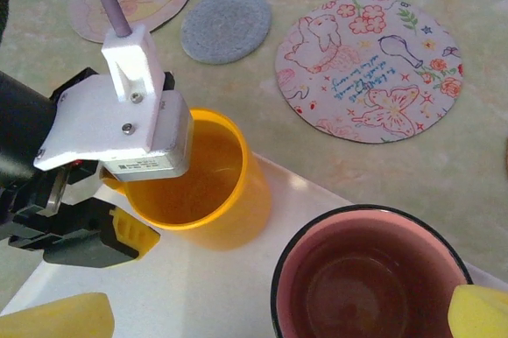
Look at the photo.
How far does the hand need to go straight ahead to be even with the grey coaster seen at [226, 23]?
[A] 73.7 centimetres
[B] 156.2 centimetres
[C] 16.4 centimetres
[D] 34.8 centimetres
D

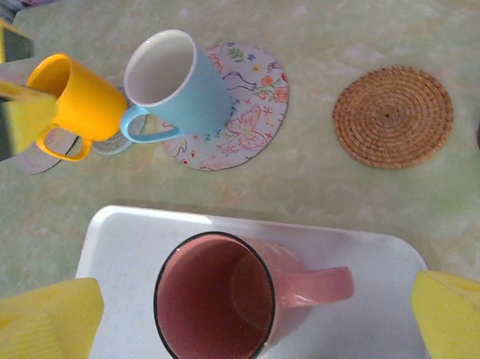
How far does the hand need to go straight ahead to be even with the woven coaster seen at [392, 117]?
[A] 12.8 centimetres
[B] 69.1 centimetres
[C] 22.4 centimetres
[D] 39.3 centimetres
C

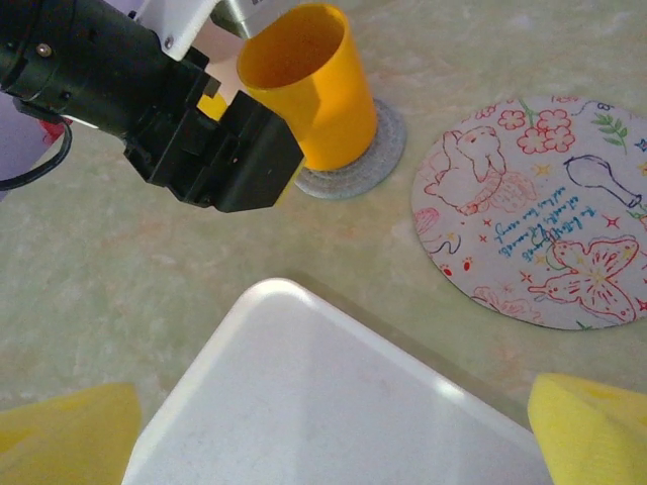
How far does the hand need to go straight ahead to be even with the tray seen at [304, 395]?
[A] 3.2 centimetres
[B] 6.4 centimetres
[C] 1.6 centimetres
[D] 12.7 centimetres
D

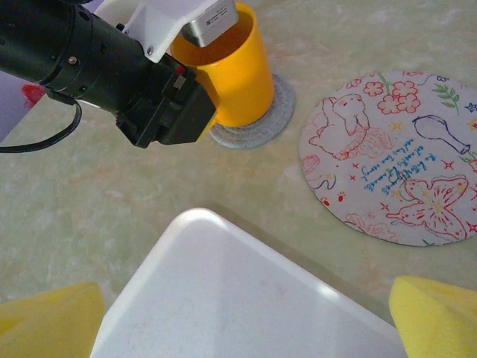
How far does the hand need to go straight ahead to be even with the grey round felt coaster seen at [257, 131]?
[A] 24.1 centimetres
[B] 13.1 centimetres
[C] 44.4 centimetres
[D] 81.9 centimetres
A

